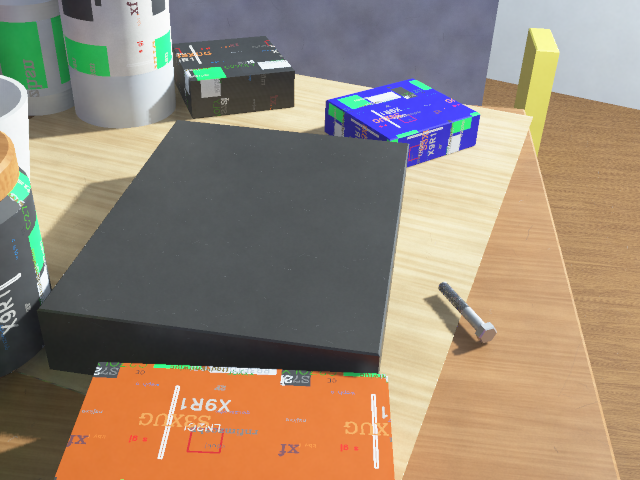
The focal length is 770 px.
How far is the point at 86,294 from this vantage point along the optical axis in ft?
1.131

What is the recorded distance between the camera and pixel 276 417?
298mm

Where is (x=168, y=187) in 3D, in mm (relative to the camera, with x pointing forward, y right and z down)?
(425, -84, -29)

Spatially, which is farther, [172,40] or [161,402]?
[172,40]

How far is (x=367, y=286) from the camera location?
1.169 ft

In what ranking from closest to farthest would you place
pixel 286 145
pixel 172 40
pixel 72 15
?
pixel 286 145, pixel 72 15, pixel 172 40

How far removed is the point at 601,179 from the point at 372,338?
2274 millimetres

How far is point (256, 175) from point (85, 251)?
0.363ft

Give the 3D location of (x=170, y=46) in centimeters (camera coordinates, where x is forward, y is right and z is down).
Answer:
(56.7, -11.0, -14.3)

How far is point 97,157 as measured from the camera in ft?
1.726

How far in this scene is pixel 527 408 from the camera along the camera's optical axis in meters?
0.347

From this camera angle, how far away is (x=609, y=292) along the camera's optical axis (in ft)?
6.341

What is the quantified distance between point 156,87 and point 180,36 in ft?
1.520

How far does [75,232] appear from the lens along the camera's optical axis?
450mm

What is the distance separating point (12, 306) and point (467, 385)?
207 millimetres

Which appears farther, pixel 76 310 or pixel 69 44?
pixel 69 44

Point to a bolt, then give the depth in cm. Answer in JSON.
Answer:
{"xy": [473, 319], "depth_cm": 38.5}

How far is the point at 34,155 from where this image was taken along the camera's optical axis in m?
0.525
